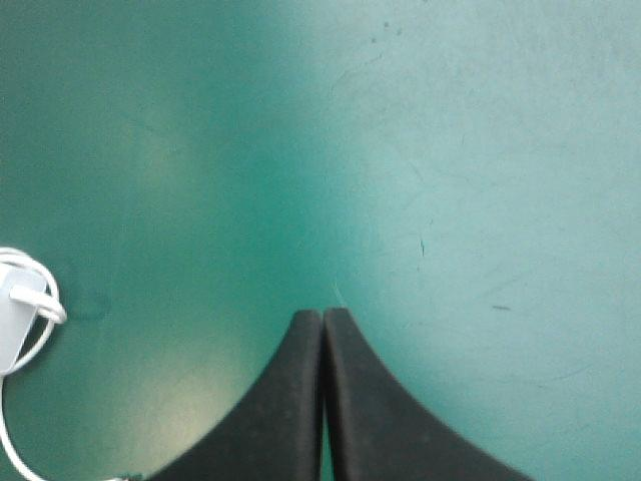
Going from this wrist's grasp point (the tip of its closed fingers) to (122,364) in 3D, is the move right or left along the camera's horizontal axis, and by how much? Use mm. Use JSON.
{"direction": "left", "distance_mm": 113}

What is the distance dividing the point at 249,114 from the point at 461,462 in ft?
0.935

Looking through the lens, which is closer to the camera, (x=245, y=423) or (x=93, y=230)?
(x=245, y=423)

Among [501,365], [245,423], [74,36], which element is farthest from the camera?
[74,36]

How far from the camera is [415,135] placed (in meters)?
0.299

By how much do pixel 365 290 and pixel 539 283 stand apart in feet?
0.302

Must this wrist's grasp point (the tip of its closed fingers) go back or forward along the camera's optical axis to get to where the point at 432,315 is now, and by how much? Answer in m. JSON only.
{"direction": "forward", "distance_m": 0.149}

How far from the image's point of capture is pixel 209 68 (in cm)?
33.6

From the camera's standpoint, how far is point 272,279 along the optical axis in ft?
0.947

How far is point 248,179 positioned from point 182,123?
0.206ft

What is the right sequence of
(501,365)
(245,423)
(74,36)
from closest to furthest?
(245,423) → (501,365) → (74,36)

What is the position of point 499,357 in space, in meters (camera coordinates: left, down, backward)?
(-0.094, 0.073, -0.258)

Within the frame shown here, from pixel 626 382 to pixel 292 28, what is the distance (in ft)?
0.923

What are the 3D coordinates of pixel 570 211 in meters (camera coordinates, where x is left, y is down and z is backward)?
(-0.138, -0.002, -0.272)

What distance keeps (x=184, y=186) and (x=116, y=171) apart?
0.162 feet

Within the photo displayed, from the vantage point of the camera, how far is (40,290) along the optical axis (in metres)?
0.273

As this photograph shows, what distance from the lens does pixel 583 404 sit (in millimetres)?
246

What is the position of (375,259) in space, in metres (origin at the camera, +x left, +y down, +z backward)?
(-0.033, 0.025, -0.282)

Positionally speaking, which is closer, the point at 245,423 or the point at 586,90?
the point at 245,423

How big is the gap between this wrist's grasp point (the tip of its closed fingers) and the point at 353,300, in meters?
0.160

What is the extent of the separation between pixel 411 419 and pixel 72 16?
15.52 inches

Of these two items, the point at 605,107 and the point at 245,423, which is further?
the point at 605,107

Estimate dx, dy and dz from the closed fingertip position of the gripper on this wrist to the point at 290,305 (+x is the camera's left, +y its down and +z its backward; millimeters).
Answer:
(16, 19, -162)

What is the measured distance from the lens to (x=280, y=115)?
0.318 m

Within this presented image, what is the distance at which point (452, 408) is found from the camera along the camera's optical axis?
25.4 centimetres

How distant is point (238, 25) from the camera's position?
1.121ft

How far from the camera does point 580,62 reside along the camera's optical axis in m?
0.294
